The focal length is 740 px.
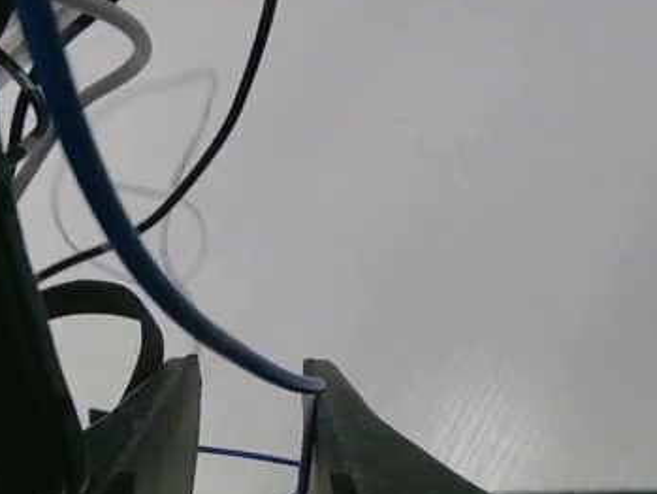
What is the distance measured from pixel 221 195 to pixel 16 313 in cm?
33.5

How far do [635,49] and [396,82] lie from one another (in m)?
0.139

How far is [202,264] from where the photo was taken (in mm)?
378

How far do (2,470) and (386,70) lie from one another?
40.2cm

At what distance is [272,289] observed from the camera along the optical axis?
36.7cm

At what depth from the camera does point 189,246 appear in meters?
0.385

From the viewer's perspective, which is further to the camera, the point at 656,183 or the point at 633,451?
the point at 656,183

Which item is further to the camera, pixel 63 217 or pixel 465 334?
pixel 63 217

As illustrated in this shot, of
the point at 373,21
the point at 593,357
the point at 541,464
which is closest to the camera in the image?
the point at 541,464

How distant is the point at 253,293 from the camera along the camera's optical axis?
36.6 centimetres

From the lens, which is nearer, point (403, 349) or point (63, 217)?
point (403, 349)

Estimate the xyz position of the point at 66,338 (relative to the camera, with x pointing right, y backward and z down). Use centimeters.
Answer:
(-13.1, -35.8, 4.6)

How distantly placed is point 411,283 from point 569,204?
93 mm

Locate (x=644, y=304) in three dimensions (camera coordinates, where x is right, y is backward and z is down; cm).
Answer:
(14.6, -34.9, 2.7)

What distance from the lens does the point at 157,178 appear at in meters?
0.413

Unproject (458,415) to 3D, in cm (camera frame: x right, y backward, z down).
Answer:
(5.7, -32.4, 7.4)

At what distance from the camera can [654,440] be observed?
31.2 centimetres

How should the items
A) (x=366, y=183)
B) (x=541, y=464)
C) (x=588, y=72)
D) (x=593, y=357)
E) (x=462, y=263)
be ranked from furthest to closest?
(x=588, y=72) > (x=366, y=183) > (x=462, y=263) > (x=593, y=357) > (x=541, y=464)

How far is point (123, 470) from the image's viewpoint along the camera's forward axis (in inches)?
3.31

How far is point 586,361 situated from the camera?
0.335 meters

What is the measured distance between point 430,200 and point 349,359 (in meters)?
0.100

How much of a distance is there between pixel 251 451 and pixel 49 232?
6.77 inches

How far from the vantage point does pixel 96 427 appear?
0.330ft
